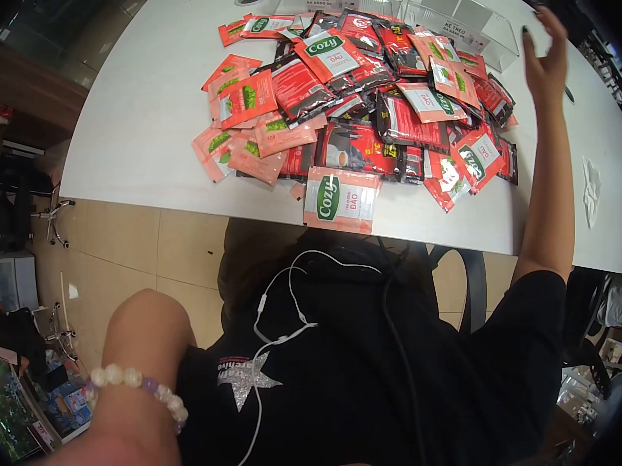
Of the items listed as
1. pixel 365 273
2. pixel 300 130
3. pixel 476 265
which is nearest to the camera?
pixel 300 130

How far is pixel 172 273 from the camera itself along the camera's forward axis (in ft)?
3.332

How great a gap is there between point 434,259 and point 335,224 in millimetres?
506

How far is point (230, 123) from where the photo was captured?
0.251 meters

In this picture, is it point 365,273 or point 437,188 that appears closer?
point 437,188

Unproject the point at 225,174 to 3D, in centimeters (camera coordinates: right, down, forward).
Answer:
(-10.2, -7.1, 26.8)

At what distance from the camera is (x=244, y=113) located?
24.6 cm

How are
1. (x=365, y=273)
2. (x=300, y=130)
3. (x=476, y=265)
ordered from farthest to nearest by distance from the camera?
(x=476, y=265) → (x=365, y=273) → (x=300, y=130)

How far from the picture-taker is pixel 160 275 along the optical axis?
1.017 metres

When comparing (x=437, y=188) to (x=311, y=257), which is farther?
(x=311, y=257)

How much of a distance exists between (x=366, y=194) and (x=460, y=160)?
0.133 m

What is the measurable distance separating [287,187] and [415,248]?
14.40 inches

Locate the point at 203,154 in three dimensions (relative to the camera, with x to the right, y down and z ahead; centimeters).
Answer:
(-13.5, -10.1, 27.0)

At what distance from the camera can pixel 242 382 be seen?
179mm

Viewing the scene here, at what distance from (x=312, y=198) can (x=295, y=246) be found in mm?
262

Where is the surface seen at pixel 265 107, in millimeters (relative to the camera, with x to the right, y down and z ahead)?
(-49, -143, 240)

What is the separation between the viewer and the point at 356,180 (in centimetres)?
24.8

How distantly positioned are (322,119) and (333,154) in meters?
0.044

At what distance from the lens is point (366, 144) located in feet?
0.801

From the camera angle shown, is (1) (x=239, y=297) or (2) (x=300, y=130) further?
(1) (x=239, y=297)

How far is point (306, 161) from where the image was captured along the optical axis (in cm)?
25.1

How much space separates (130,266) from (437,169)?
1.394 metres

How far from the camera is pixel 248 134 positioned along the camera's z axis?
0.832 ft
